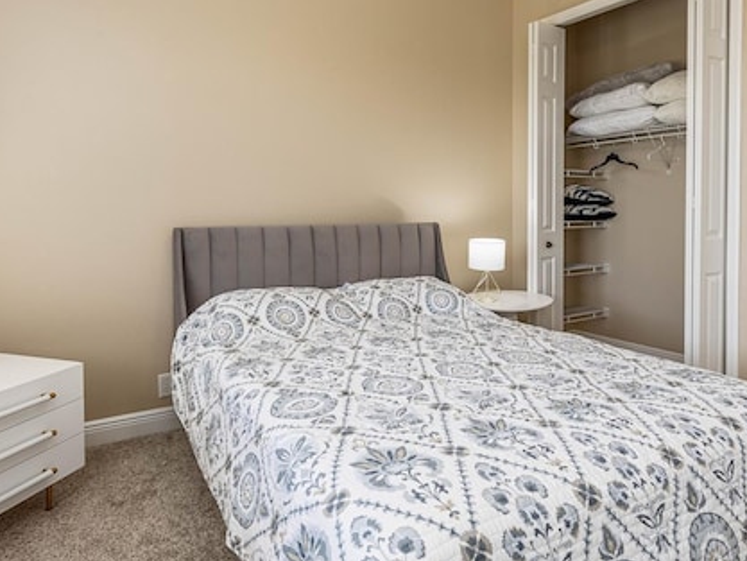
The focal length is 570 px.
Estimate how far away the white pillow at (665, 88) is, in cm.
347.1
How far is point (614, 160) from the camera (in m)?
4.297
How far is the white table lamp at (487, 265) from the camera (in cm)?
362.3
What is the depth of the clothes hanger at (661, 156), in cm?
399.0
